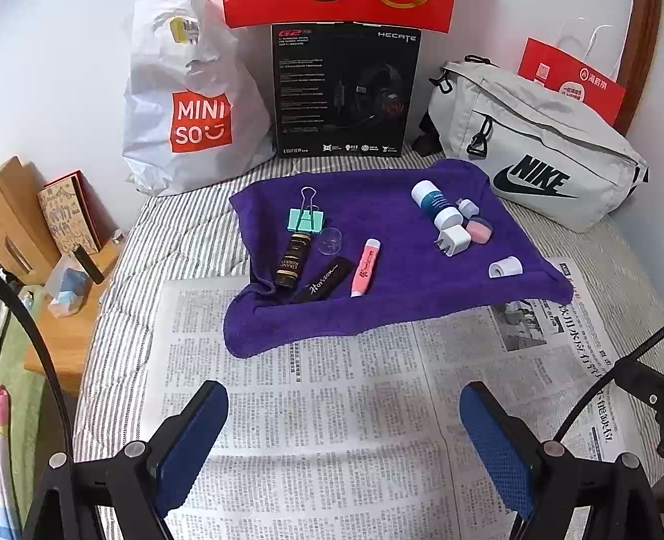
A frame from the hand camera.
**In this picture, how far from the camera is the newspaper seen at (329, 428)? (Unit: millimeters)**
229mm.

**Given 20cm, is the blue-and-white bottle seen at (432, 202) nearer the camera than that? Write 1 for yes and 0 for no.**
0

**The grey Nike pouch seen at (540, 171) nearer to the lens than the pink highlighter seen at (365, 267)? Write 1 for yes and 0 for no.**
0

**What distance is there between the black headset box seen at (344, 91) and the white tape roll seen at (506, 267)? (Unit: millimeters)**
335mm.

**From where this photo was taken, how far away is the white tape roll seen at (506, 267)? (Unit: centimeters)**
30.8cm.

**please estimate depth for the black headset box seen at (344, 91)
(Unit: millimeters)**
411mm.

